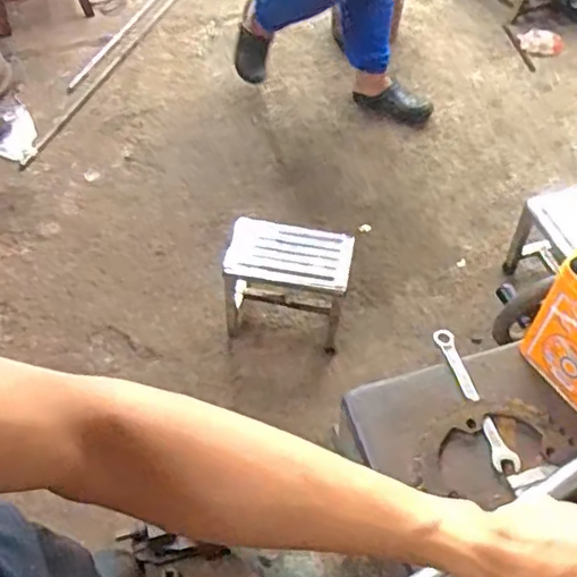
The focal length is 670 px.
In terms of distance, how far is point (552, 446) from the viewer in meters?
0.64

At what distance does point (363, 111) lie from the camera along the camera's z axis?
2243mm

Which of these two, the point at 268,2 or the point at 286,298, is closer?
the point at 286,298

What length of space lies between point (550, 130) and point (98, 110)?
59.27 inches

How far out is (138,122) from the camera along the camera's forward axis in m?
2.19

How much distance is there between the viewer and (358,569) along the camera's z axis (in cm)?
74.8

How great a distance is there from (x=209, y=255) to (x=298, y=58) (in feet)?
2.71

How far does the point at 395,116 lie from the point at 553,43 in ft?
2.48

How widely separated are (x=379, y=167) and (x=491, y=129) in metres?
0.46

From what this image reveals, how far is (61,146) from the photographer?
6.677 ft

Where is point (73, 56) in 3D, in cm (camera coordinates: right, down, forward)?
(-79.7, -86.1, 241.2)

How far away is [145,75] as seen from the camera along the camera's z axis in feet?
7.50

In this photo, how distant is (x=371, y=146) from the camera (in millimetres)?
2168

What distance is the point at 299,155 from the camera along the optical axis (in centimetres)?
218.0

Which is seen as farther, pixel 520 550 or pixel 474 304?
pixel 474 304

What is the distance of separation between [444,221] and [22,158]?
1.29 meters

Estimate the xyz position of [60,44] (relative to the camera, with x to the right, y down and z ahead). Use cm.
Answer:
(-83.3, -89.2, 238.0)

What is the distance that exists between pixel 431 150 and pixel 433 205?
0.18 m

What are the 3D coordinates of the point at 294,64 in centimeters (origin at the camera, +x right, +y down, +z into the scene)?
(1.9, -77.9, 228.3)

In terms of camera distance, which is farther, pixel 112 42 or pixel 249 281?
pixel 112 42

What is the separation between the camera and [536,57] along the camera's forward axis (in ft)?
8.03

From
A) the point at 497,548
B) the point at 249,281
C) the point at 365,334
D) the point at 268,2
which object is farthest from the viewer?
the point at 268,2

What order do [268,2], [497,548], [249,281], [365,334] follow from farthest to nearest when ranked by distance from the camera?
[268,2] > [365,334] > [249,281] > [497,548]
